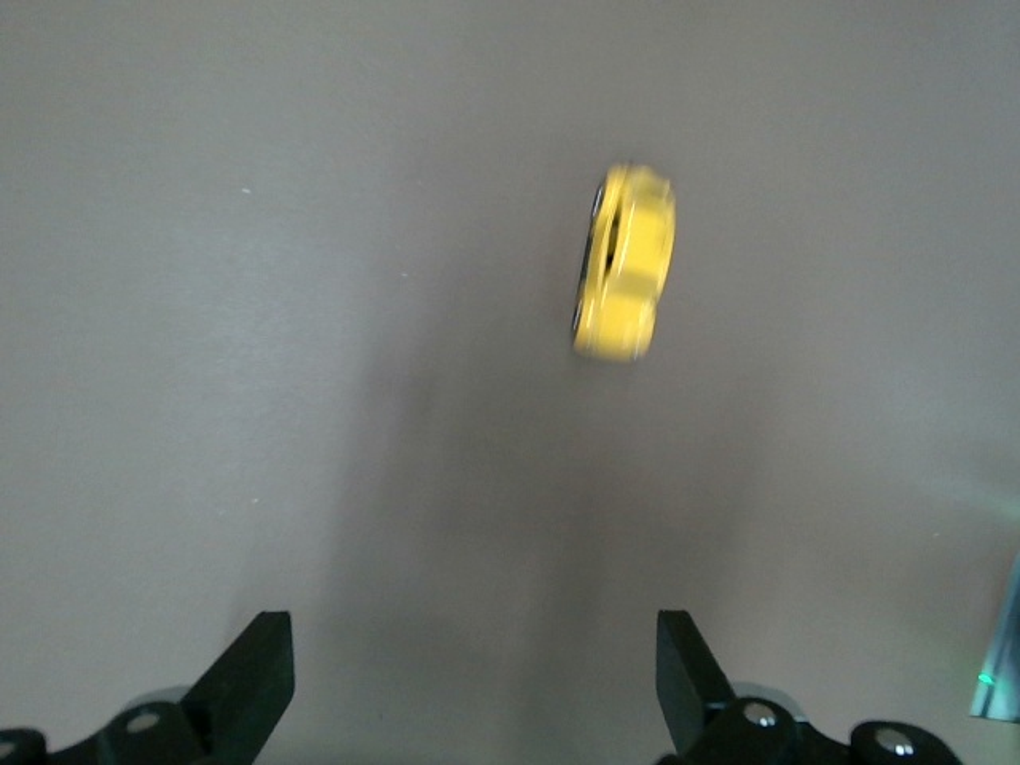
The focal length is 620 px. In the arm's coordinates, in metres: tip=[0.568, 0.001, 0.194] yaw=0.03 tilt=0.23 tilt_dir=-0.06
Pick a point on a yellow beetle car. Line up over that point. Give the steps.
Yellow beetle car: at (628, 254)
Where the gripper would land: (419, 460)
Offset right in the image ≈ 0.105 m
Offset up in the image ≈ 0.113 m
Image right, in the arm's axes = (cos(yaw), sin(yaw)) = (cos(0.03), sin(0.03)) = (1.000, 0.030)
Image up, in the arm's axes = (-sin(yaw), cos(yaw)) = (-0.030, 1.000)
Move = offset right × image right + offset up × image up = 0.105 × (1.000, 0.030) + 0.113 × (-0.030, 1.000) = (0.102, 0.116) m
Target = tip + move = (0.568, 0.001) + (0.102, 0.116) = (0.670, 0.117) m
Distance to move = √(0.102² + 0.116²) = 0.154 m
Lined up before moving (within 0.02 m)? 0.154 ≥ 0.02, so no
